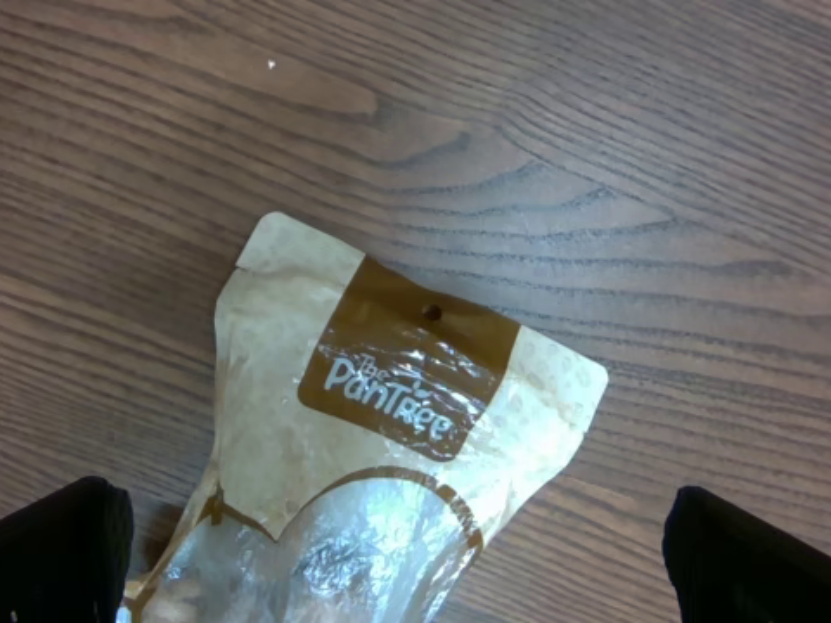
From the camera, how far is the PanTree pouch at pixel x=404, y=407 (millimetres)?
217
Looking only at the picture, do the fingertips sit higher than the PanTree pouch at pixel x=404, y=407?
no
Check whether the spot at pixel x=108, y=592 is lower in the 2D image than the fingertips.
yes
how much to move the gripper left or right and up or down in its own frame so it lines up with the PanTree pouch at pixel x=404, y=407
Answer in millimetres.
right by 4, down by 56
